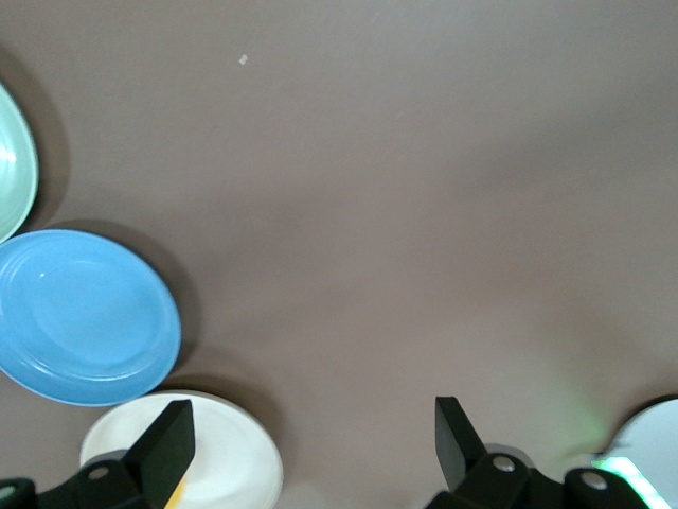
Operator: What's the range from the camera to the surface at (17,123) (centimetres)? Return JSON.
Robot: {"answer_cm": 34.8}
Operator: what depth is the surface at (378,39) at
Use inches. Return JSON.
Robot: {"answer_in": 13.8}
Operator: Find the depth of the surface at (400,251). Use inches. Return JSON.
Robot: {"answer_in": 16.5}
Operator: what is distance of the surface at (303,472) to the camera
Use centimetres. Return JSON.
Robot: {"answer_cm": 52.2}
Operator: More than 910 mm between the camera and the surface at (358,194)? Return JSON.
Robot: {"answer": false}
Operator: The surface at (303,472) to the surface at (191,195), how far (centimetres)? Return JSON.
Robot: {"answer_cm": 37.1}
